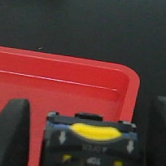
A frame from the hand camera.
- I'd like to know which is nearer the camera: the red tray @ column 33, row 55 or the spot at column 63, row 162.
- the spot at column 63, row 162
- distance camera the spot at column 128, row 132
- 11.8 cm
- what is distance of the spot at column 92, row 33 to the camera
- 70.7 cm
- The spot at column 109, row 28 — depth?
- 72.0 cm
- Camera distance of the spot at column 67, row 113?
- 53.9 cm
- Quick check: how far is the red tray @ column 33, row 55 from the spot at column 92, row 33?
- 15.2 cm
